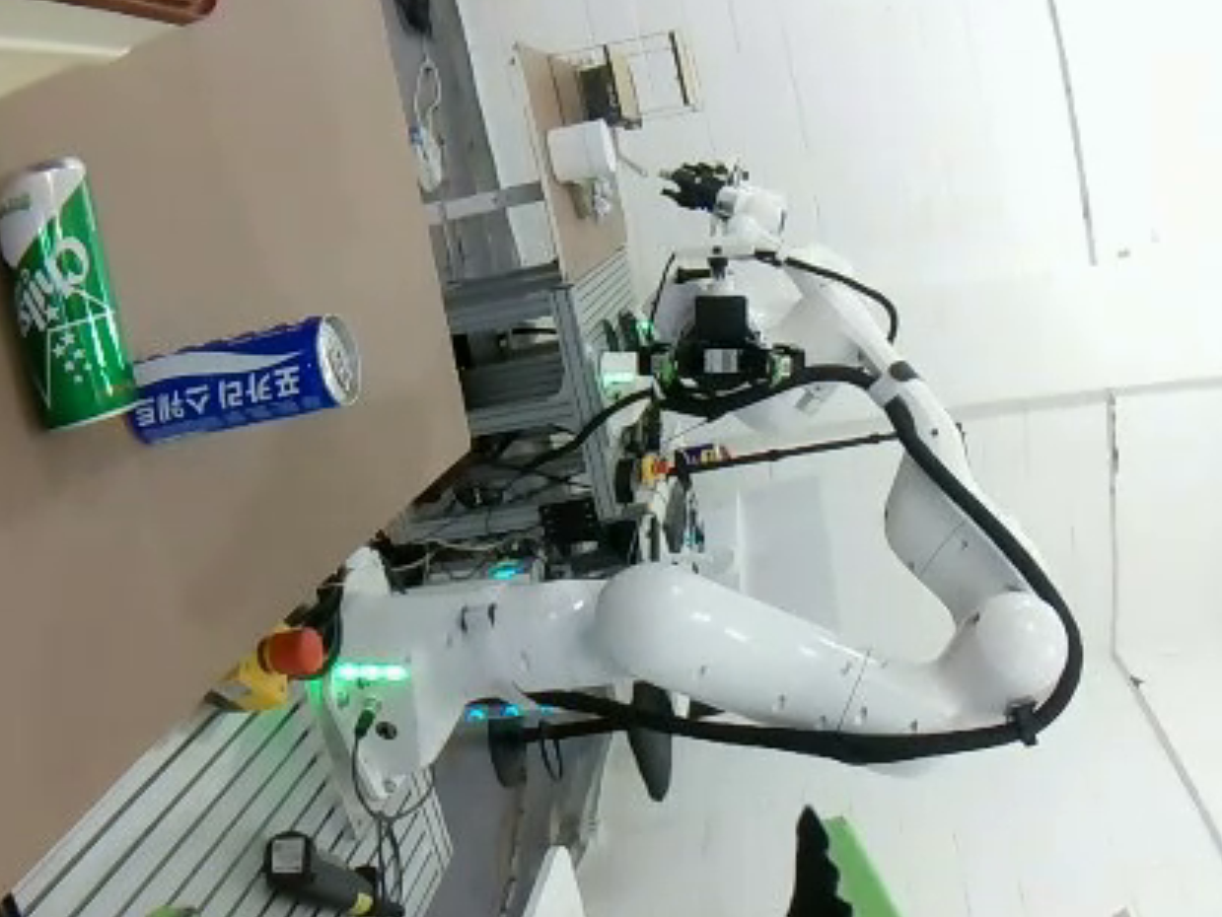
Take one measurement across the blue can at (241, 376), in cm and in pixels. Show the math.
Actual size ≈ 4.8 cm
Edges: (234, 338), (251, 423)
Size in pixels = √((251 − 234)² + (423 − 338)²) = 87 px
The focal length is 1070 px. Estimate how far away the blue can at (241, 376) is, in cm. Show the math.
Depth = focal length × actual size ÷ size in pixels = 1070 × 4.8 ÷ 87 = 59.0 cm
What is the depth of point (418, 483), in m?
1.020
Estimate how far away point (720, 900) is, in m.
3.574
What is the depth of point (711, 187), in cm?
273.3
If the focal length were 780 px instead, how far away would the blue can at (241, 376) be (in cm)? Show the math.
Depth = focal length × actual size ÷ size in pixels = 780 × 4.8 ÷ 87 = 43.0 cm
